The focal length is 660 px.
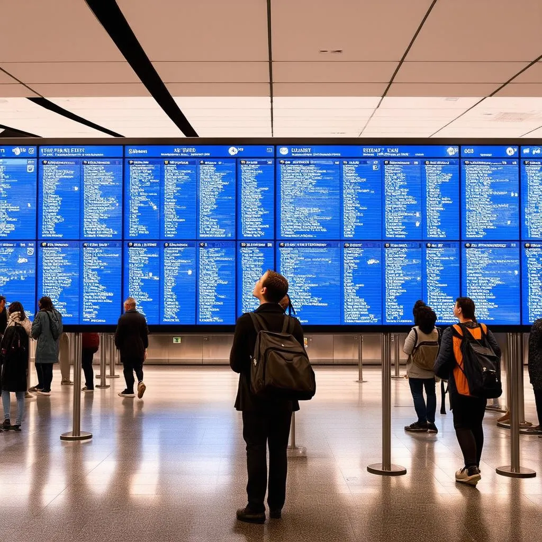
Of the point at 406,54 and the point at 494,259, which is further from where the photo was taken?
the point at 406,54

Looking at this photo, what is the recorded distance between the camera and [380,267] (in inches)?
234

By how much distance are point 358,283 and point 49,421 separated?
16.3 ft

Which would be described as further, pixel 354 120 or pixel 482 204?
pixel 354 120

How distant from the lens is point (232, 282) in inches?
236

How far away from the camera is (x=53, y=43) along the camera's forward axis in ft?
23.9

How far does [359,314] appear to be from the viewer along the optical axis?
592 cm

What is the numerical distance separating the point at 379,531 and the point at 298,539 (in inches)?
23.3

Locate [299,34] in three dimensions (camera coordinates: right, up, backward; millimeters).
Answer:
(307, 2524, -6980)

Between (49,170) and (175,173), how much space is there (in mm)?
1216

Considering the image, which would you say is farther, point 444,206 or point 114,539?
point 444,206

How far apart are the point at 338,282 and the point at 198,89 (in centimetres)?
478

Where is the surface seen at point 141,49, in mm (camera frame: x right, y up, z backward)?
(-1548, 2639, -7805)

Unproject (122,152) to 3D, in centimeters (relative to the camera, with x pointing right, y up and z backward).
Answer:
(-138, 110, -610)

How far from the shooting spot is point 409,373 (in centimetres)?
836

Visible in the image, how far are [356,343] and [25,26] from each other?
1201cm

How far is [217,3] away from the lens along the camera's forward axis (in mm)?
6156

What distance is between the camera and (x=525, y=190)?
19.6 feet

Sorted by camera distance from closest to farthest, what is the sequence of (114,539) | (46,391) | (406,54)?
(114,539) → (406,54) → (46,391)

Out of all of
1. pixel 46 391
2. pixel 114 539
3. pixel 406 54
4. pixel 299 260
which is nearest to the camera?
pixel 114 539

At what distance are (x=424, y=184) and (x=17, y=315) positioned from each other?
494 centimetres

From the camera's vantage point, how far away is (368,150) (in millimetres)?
6023

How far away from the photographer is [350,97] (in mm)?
10094
